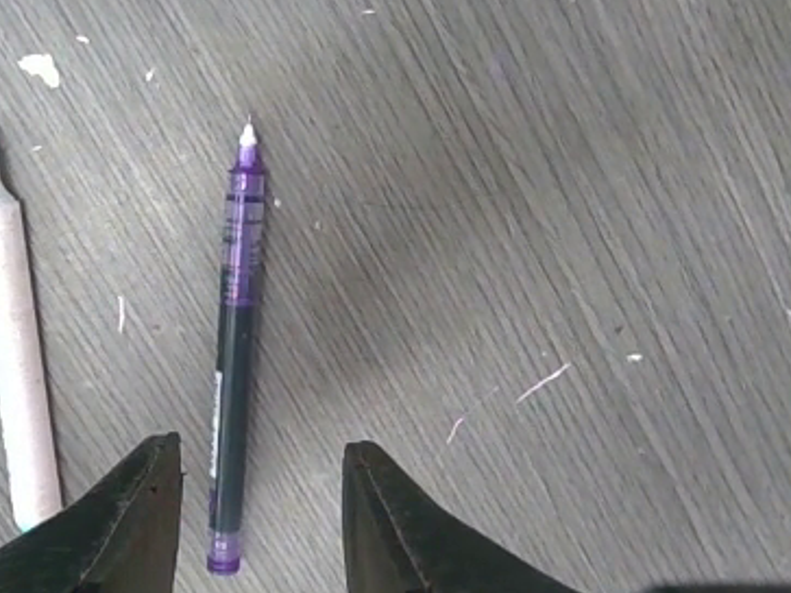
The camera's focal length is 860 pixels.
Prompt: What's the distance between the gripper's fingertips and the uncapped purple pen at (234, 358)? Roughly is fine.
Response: Around 0.08 m.

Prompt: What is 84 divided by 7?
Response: 84 divided by 7 is 12.

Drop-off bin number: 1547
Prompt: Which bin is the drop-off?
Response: The drop-off is bin 1547.

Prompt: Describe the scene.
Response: A purple and black pen with its tip exposed lies on a grey, wood-grained surface with pale scuffs and marks. A pale, stick-like object is partly visible at the left edge. Two dark gripper jaws reach in from the bottom.

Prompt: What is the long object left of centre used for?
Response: It is a pen, normally used for writing or drawing.

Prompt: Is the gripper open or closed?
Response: The gripper is open.

